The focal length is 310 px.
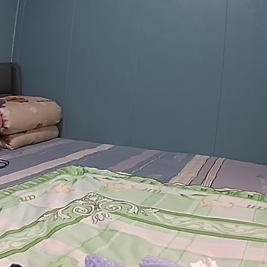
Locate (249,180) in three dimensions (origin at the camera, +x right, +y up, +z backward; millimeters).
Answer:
(548, -214, -1368)

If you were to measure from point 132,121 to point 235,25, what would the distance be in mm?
968

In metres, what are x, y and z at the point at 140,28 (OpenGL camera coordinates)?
(0.043, 0.750, -2.110)

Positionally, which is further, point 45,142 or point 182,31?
point 45,142

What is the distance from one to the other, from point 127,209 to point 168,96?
1307mm

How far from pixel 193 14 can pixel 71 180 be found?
141.8 cm

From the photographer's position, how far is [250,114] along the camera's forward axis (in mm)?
1832

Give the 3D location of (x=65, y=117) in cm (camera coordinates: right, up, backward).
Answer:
(-53.9, 13.8, -244.0)

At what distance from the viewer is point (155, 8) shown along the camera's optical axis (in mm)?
2054

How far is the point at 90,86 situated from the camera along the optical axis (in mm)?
2319

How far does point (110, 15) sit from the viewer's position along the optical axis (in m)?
2.206

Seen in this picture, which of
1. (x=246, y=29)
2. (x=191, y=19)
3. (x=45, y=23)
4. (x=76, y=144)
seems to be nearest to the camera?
(x=246, y=29)

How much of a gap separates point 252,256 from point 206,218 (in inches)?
8.75

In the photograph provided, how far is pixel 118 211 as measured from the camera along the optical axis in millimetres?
851

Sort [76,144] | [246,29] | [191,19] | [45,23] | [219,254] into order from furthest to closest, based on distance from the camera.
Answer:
[45,23]
[76,144]
[191,19]
[246,29]
[219,254]

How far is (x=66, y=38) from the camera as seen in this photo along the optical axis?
2.389 m

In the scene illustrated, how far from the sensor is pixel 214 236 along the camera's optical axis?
27.17 inches

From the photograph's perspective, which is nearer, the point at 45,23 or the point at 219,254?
the point at 219,254

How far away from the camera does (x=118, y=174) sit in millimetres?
1295

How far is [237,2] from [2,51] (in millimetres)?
1983

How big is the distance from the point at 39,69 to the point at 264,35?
1.793 m

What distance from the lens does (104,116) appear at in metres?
2.285

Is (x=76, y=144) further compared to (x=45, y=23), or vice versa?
(x=45, y=23)
